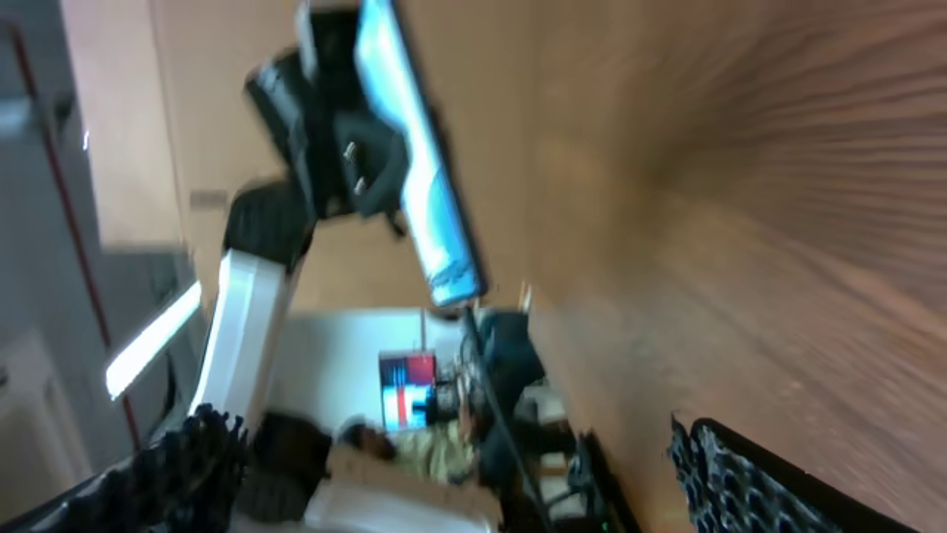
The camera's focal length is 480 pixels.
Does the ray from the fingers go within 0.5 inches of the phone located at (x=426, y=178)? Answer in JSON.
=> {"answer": false}
